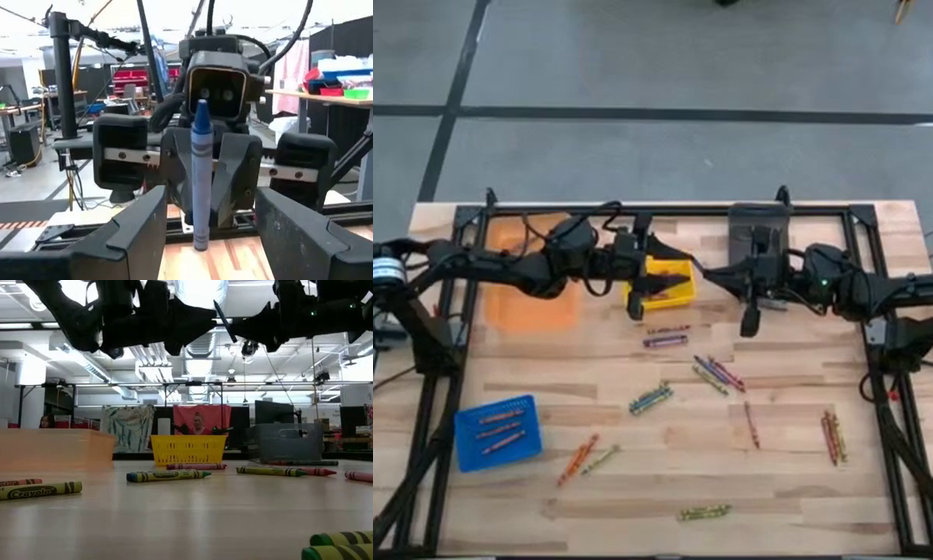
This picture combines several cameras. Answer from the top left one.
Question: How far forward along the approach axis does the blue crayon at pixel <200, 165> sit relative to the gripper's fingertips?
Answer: Approx. 0.6 cm.

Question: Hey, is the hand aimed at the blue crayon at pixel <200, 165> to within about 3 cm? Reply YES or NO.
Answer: YES

